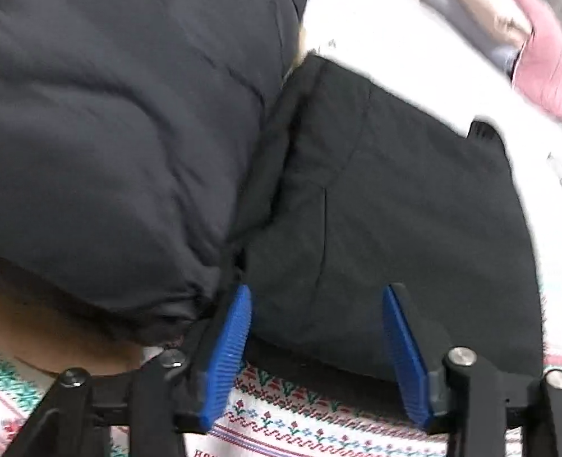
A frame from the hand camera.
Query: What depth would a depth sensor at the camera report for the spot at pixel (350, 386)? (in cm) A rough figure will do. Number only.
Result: 19
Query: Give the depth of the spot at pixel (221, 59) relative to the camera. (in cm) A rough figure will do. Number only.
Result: 13
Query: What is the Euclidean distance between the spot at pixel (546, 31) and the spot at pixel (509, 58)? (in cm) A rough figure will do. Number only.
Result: 25
